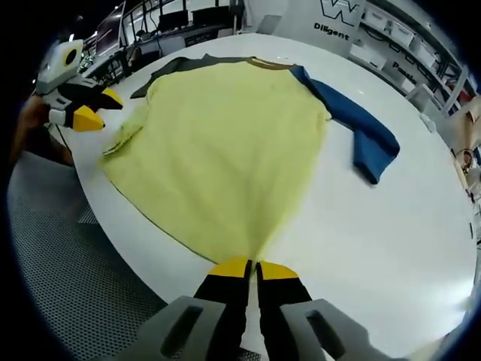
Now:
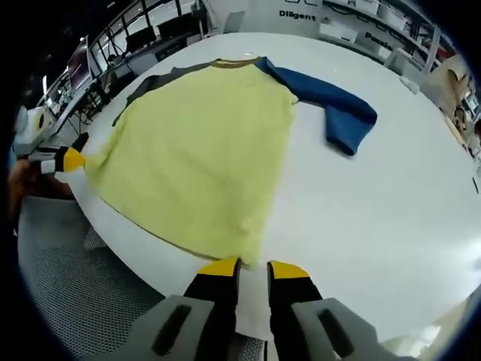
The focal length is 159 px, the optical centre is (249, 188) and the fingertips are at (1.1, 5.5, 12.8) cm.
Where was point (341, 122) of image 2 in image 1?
[368, 149]
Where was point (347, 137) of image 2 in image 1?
[372, 165]
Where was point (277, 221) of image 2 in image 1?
[296, 238]
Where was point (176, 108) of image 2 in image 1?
[205, 97]
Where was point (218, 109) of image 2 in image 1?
[250, 110]
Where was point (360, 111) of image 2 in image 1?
[386, 142]
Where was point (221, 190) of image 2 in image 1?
[243, 196]
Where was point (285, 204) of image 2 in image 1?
[307, 223]
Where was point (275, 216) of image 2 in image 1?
[295, 232]
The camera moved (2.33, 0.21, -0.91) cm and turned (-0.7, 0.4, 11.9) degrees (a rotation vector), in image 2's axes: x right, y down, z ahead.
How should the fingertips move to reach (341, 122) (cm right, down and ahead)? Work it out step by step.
Match in image 1: (368, 149)
Lens distortion: too large to triangulate
Depth ≈ 18.8 cm
Right of the camera ≈ 13.4 cm
Down from the camera ≈ -9.6 cm
Offset = (right, down, depth) - fingertips = (13.4, -9.6, 18.8) - (1.1, 5.5, 12.8) = (12.3, -15.1, 6.0) cm
Between the fingers? no
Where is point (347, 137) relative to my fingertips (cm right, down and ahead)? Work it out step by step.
Match in image 1: (372, 165)
Lens distortion: too large to triangulate
Depth ≈ 17.3 cm
Right of the camera ≈ 13.0 cm
Down from the camera ≈ -6.8 cm
Offset = (right, down, depth) - fingertips = (13.0, -6.8, 17.3) - (1.1, 5.5, 12.8) = (11.9, -12.3, 4.5) cm
Between the fingers? no
